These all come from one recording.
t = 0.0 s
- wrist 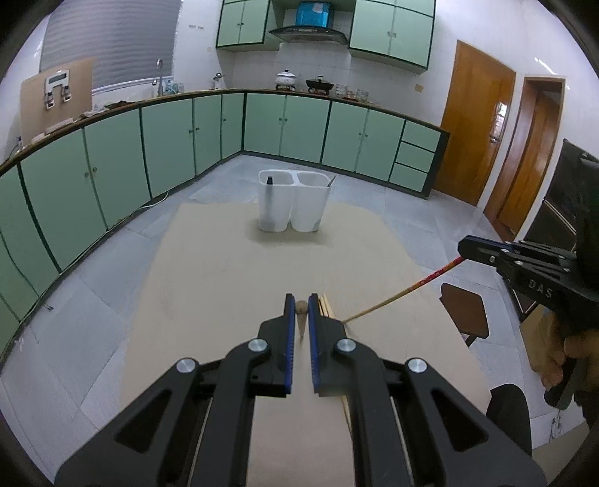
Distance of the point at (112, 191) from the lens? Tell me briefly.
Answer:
Estimated at 1059 mm.
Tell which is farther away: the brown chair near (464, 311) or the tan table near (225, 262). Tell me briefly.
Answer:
The brown chair lies farther out.
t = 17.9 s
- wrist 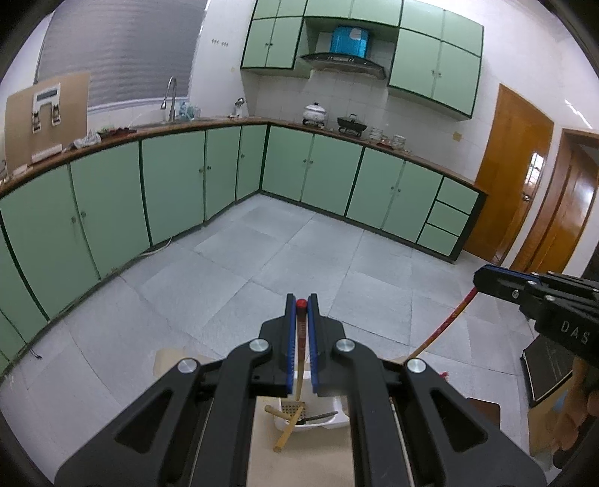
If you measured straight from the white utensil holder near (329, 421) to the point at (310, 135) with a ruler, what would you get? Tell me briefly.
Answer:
2101 mm or so.
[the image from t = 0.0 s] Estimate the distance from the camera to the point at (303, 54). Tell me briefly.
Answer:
Roughly 2060 mm from the viewpoint.
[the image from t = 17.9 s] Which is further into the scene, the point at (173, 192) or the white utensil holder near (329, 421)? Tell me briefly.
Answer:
The point at (173, 192) sits farther back.
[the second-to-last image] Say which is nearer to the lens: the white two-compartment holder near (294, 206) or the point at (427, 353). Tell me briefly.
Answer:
The point at (427, 353), I think.
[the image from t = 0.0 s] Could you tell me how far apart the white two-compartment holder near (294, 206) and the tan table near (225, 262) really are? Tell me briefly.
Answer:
Around 188 mm, point to point.
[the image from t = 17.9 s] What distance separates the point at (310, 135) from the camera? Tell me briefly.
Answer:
I'd estimate 1936 mm.
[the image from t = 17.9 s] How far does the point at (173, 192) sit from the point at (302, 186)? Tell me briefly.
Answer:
That's roughly 1268 mm.
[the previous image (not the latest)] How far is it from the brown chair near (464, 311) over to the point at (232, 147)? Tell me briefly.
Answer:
Around 2478 mm.
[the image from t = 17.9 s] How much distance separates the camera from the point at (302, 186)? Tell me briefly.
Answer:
Approximately 2220 mm.
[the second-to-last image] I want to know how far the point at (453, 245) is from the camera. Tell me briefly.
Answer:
It's roughly 1575 mm from the lens.
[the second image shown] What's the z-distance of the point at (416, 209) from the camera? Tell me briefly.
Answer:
Maybe 1861 mm.
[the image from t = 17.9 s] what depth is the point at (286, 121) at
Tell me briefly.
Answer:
Estimated at 2343 mm.
